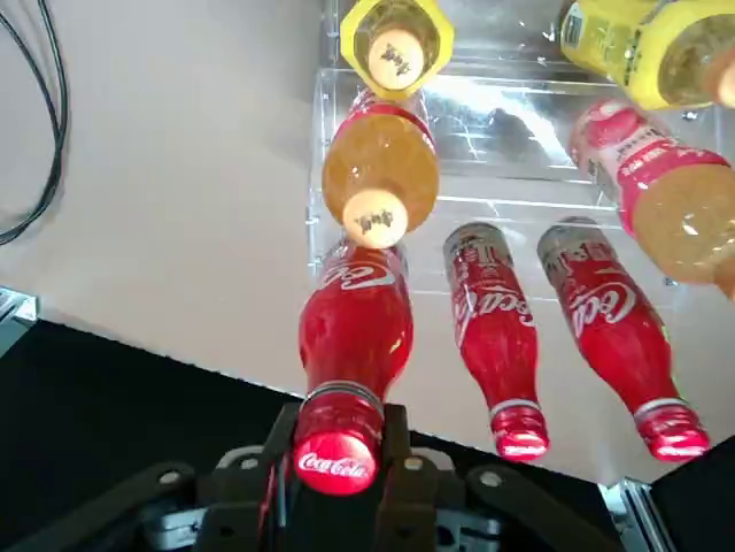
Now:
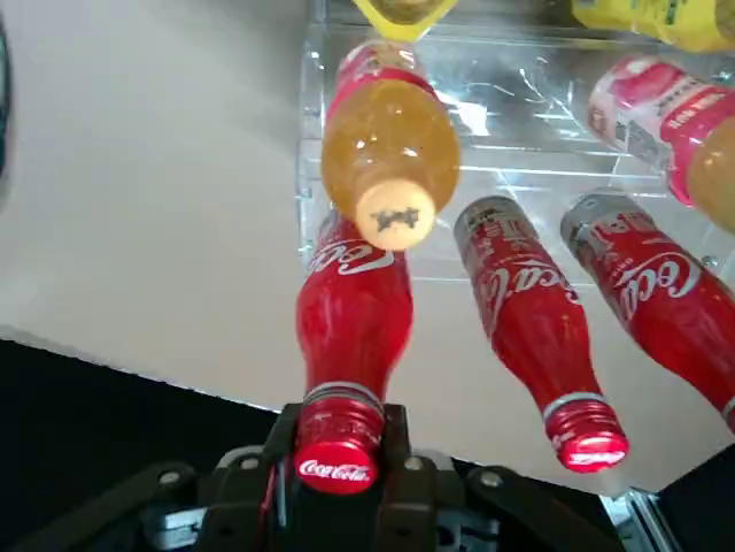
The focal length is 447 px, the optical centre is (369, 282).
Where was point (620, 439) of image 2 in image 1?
[543, 439]
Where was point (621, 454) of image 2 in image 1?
[544, 449]
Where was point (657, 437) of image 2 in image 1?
hidden
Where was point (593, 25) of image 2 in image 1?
[578, 64]
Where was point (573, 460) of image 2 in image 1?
[506, 451]
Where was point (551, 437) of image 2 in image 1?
[493, 432]
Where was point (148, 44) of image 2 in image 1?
[184, 74]
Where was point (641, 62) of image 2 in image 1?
[612, 106]
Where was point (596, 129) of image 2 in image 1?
[575, 162]
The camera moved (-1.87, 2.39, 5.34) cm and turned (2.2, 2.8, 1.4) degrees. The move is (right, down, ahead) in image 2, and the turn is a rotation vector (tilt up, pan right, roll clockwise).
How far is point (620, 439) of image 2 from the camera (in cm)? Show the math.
Match in image 1: (543, 439)
Lens distortion: small
Corrected for the turn = (543, 439) rotated by (-2.2, -2.8, -1.4) degrees = (524, 451)
Parallax in x = 524 - 620 = -96 px
Pixels from centre = 524 - 369 = 155 px
Depth = (focal length · move right - pixels from centre · move ahead) / parallax = (447 · (-1.87) - 155 · 5.34) / (-96) = (-835.89 - 827.7) / (-96) = -1663.59 / (-96) = 17.3 cm
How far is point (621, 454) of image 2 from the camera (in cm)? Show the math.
Match in image 1: (544, 449)
Lens distortion: small
Corrected for the turn = (544, 449) rotated by (-2.2, -2.8, -1.4) degrees = (526, 462)
Parallax in x = 526 - 621 = -95 px
Pixels from centre = 526 - 369 = 157 px
Depth = (focal length · move right - pixels from centre · move ahead) / parallax = (447 · (-1.87) - 157 · 5.34) / (-95) = (-835.89 - 838.38) / (-95) = -1674.27 / (-95) = 17.6 cm
